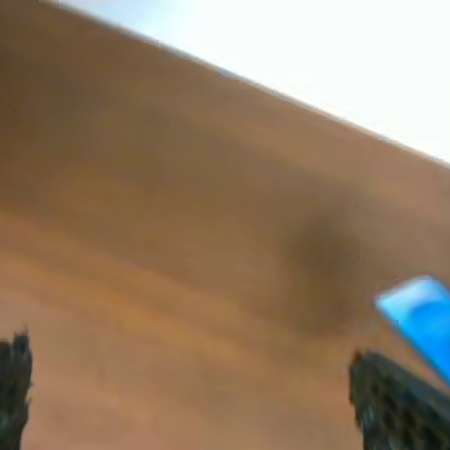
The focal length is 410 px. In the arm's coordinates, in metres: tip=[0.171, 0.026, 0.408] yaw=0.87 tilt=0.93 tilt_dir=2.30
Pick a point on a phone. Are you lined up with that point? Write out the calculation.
Phone: pixel (436, 323)
Going straight down, the gripper lands at: (127, 415)
Offset right in the image ≈ 0.296 m
Offset up in the image ≈ 0.085 m
Image right, in the arm's axes = (cos(yaw), sin(yaw)) = (cos(0.87), sin(0.87)) = (0.645, 0.764)
Image up, in the arm's axes = (-sin(yaw), cos(yaw)) = (-0.764, 0.645)
Move = offset right · image right + offset up · image up = 0.296 · (0.645, 0.764) + 0.085 · (-0.764, 0.645) = (0.126, 0.281) m
New position = tip + move = (0.171, 0.026) + (0.126, 0.281) = (0.297, 0.307) m
Length of the move = √(0.126² + 0.281²) = 0.308 m
Lined up (within 0.02 m)? 0.308 ≥ 0.02, so no
